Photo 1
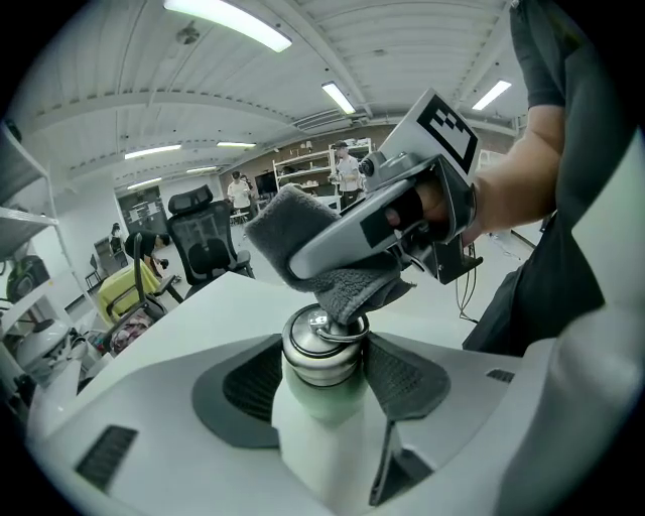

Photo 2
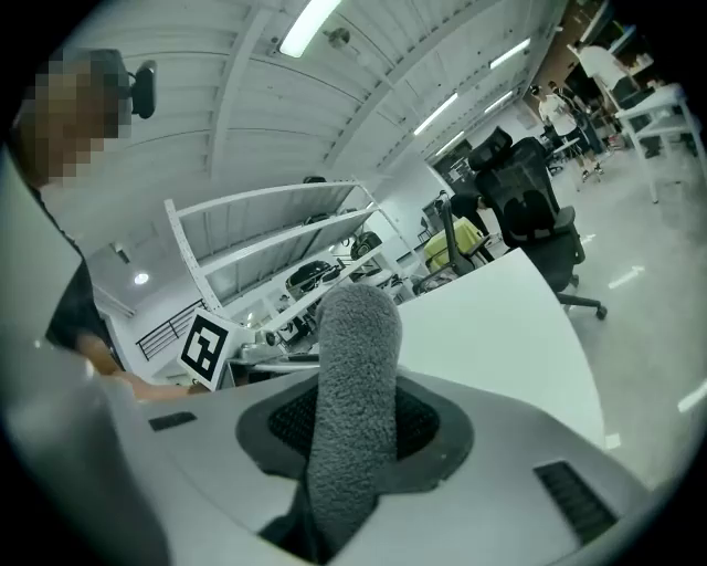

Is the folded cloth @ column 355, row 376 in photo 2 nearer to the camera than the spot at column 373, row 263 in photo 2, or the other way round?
The folded cloth @ column 355, row 376 in photo 2
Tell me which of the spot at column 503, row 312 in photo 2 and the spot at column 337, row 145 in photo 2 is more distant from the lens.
The spot at column 337, row 145 in photo 2
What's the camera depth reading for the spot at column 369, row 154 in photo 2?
Approximately 3.26 m
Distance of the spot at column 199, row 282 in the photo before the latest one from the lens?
Approximately 1.05 m
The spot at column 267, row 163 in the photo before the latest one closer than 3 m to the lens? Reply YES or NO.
NO
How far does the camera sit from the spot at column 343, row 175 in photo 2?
Approximately 3.36 m
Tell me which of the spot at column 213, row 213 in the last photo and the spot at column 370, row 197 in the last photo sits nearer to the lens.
The spot at column 213, row 213 in the last photo
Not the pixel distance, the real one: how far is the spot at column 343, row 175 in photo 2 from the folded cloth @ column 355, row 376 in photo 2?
Approximately 4.15 m
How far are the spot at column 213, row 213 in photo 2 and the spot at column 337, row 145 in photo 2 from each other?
Approximately 2.47 m
